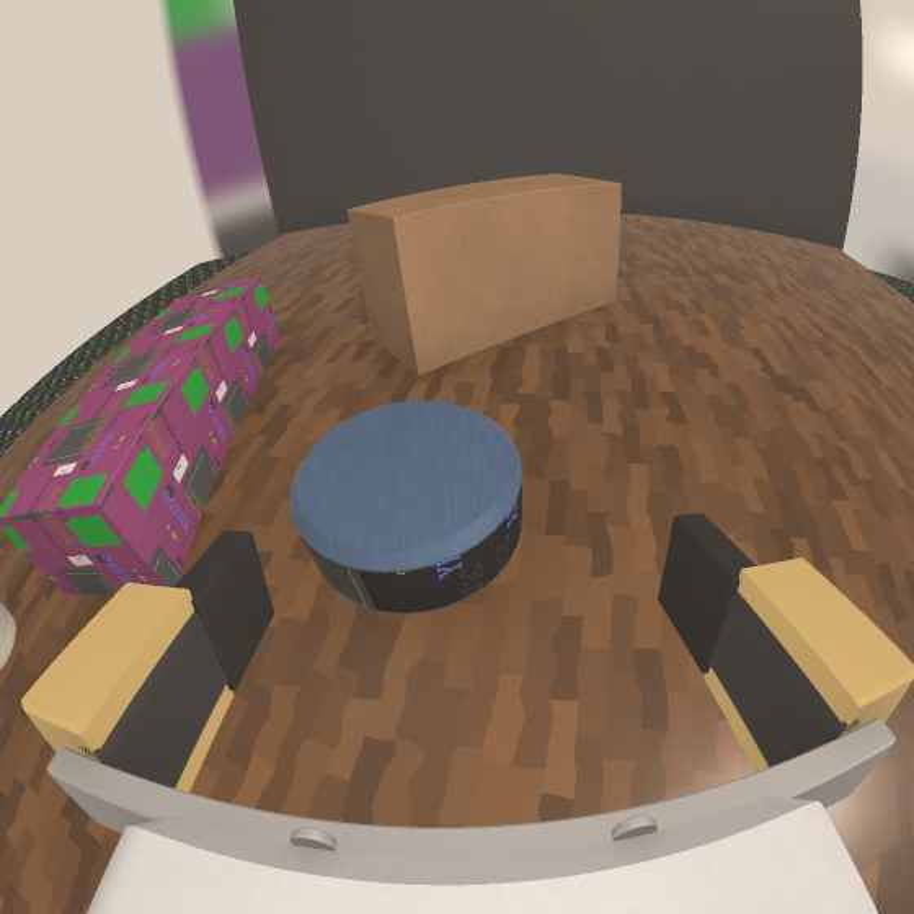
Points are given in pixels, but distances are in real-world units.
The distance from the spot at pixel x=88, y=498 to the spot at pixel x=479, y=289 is 229 millimeters.
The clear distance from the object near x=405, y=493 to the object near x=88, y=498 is 65 millimeters.
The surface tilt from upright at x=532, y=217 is 0°.
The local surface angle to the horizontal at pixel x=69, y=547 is 90°.
